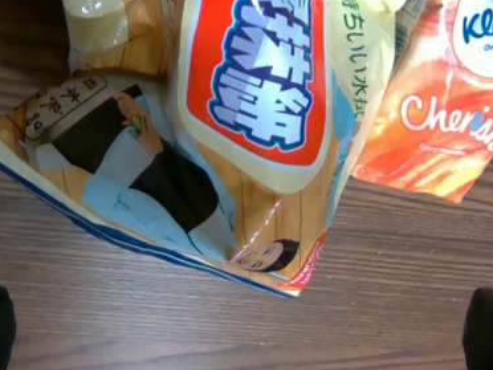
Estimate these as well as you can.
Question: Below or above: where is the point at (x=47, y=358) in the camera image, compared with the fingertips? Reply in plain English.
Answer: The point at (x=47, y=358) appears below the fingertips in the camera image.

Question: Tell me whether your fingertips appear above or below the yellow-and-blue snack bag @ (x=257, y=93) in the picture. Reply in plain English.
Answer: The fingertips appear below the yellow-and-blue snack bag @ (x=257, y=93) in the picture.

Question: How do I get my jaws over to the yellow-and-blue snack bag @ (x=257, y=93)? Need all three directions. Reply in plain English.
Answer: Looks like 0.3 inches to the right, 1.6 inches up and 1.1 inches forward.

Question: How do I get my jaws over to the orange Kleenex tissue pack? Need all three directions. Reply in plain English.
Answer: Looks like 3.0 inches to the right, 1.2 inches up and 2.6 inches forward.

